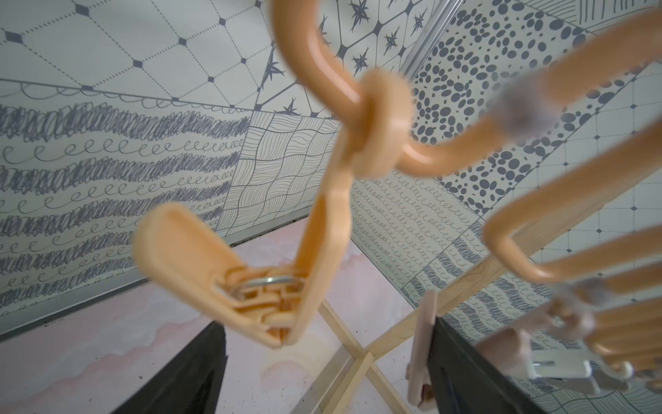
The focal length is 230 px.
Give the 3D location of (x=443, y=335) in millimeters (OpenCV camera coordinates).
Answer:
(43, 46, 85)

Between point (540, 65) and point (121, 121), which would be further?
point (540, 65)

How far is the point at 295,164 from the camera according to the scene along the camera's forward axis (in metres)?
0.50

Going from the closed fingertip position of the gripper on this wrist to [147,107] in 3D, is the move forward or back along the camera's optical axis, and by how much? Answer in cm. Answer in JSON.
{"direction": "forward", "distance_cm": 14.0}

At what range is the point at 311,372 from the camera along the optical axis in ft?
1.24

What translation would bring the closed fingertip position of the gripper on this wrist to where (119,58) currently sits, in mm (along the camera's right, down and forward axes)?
(-176, -165, 102)

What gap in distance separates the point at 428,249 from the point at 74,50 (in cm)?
69.4

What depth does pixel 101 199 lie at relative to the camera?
0.26 m

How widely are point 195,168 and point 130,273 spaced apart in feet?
0.63

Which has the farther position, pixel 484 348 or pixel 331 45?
pixel 331 45

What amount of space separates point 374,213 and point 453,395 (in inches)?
25.08

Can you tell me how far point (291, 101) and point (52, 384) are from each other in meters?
0.43

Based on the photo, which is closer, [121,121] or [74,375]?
[121,121]

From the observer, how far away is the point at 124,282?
0.34 meters

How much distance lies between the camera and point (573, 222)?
22.9 centimetres

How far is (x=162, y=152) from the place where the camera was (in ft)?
0.91

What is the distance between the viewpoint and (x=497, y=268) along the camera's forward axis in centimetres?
27.3

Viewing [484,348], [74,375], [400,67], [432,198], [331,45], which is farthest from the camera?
[432,198]

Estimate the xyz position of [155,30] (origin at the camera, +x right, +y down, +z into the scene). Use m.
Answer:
(-0.149, -0.140, 0.202)

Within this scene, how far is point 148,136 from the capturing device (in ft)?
0.83

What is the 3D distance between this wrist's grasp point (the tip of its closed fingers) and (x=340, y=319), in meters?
0.39

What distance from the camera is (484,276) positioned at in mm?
283

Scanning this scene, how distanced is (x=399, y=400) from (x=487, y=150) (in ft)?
1.54

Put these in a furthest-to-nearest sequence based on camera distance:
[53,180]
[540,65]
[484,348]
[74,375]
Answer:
[540,65] > [74,375] > [53,180] > [484,348]

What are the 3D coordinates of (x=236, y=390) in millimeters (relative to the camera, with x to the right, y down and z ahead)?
(-122, 240, 315)

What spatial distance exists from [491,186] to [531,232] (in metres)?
0.32

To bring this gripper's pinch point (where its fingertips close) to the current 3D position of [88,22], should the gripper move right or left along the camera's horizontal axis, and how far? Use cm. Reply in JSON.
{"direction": "left", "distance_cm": 17.8}
